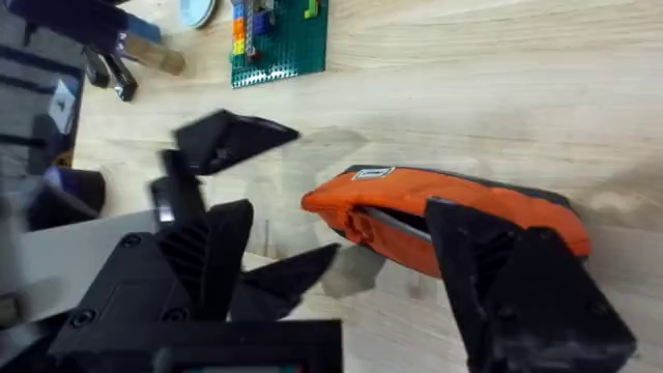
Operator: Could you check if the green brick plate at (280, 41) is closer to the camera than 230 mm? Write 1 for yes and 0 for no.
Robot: 0
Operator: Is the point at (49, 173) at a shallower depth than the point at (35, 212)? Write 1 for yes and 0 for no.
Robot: 0
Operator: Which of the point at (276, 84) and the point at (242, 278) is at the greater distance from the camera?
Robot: point at (276, 84)
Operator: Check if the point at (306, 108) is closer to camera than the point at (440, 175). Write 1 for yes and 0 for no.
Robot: 0
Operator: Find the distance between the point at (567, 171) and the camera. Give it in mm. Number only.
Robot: 299
